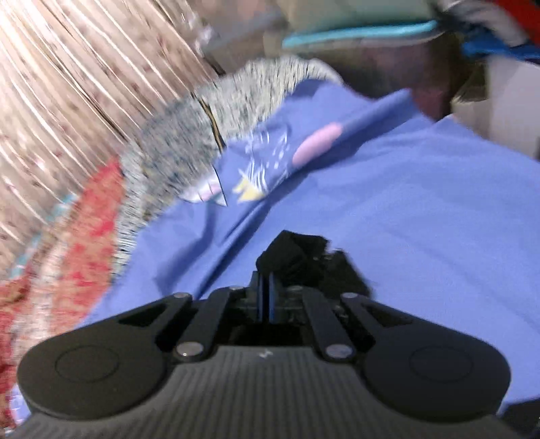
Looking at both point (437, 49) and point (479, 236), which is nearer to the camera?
point (479, 236)

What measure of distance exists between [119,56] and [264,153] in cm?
96.4

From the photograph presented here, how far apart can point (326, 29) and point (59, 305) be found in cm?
83.2

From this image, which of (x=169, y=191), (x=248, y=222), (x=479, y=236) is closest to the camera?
(x=479, y=236)

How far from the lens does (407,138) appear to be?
280mm

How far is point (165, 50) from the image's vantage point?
883mm

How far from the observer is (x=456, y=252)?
0.179 meters

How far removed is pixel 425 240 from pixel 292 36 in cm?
50.1

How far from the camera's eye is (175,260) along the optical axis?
370mm

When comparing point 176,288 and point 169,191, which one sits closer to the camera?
point 176,288

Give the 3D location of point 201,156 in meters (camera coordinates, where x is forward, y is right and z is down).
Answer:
(0.465, -0.120, -0.115)

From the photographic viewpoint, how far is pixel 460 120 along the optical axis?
0.828ft

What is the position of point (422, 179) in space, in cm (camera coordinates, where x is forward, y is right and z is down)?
(24.1, 17.7, -4.1)

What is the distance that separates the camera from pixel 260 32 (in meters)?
0.576

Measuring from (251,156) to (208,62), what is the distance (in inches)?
34.46

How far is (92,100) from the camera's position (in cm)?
83.1

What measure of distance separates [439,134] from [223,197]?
338 millimetres

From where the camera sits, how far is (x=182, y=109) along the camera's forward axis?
0.613m

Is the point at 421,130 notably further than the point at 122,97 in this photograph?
No

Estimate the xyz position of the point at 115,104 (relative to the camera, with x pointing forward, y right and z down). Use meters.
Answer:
(0.903, -0.660, -0.501)

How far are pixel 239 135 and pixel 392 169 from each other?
26.4 centimetres

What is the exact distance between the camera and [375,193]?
269 millimetres

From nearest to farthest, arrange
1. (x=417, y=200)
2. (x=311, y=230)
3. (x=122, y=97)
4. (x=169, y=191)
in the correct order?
(x=417, y=200)
(x=311, y=230)
(x=169, y=191)
(x=122, y=97)
